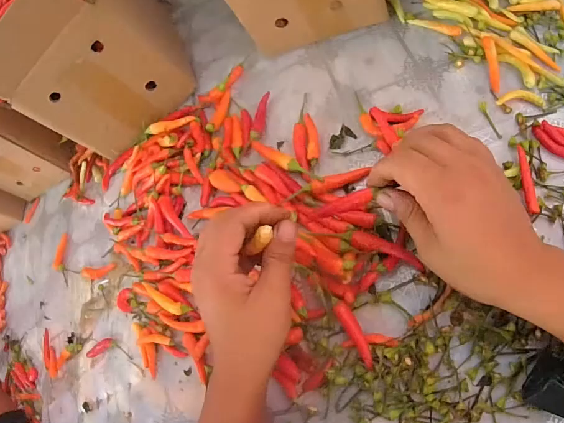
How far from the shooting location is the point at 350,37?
0.393 m

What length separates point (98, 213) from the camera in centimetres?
47.7

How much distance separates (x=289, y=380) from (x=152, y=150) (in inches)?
11.69

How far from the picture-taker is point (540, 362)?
0.639ft

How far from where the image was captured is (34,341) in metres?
0.464

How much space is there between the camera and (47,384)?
420 mm

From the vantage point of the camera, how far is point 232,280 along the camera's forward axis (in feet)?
0.774

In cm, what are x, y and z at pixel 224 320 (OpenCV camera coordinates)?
(-3.8, 6.9, 23.7)

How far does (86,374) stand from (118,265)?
142 millimetres

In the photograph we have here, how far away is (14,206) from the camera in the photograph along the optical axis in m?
0.604

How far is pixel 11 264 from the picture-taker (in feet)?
1.844

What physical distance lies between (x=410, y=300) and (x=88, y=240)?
0.406 meters

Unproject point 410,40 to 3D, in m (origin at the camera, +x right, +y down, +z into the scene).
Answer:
(0.128, -0.183, 0.357)

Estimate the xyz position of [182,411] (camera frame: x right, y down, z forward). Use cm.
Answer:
(-9.9, 18.6, 31.9)

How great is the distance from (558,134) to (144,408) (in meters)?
0.469

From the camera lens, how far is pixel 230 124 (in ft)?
1.335
